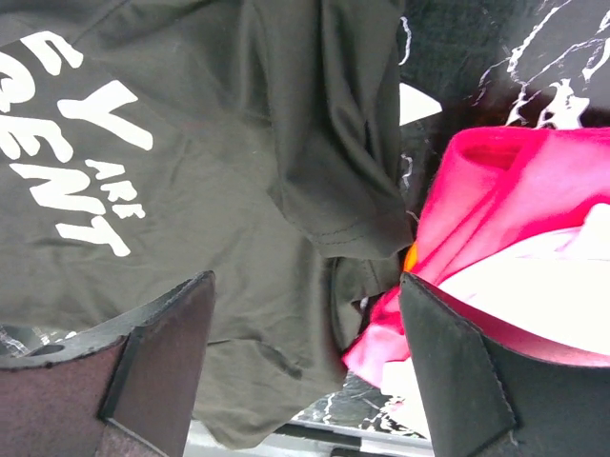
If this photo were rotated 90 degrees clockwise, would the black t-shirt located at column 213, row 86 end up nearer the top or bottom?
Top
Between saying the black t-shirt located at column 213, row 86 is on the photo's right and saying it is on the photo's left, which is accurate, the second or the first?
The second
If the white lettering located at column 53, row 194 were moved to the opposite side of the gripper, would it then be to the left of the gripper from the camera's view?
No
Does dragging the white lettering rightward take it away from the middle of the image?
No
